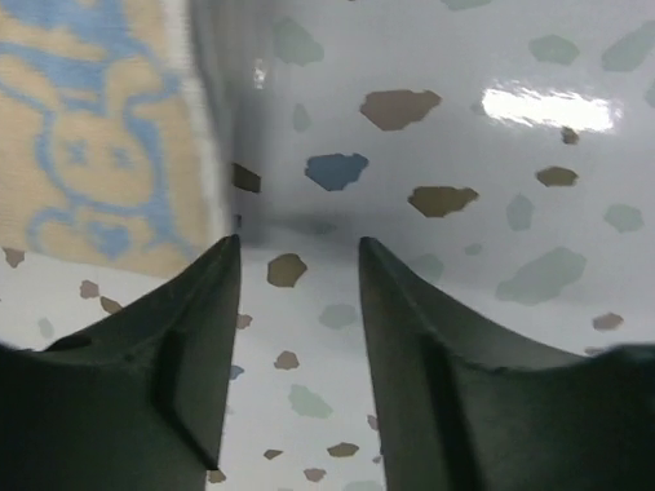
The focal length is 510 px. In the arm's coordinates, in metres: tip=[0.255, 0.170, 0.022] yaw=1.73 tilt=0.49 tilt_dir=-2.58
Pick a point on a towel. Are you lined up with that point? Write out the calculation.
Towel: at (48, 123)
Where the gripper would land: (308, 226)
Gap right in the picture ≈ -0.077 m
Gap up in the picture ≈ 0.033 m
Picture right, in the arm's axes = (cos(yaw), sin(yaw)) = (cos(1.73), sin(1.73)) = (-0.159, 0.987)
Picture up, in the arm's axes = (-sin(yaw), cos(yaw)) = (-0.987, -0.159)
Move = gap right * picture right + gap up * picture up = -0.077 * (-0.159, 0.987) + 0.033 * (-0.987, -0.159) = (-0.020, -0.081) m
New position = tip + move = (0.255, 0.170) + (-0.020, -0.081) = (0.235, 0.089) m
Distance to move = sqrt((-0.020)^2 + (-0.081)^2) = 0.083 m
Lined up (within 0.02 m)? 0.083 >= 0.02, so no
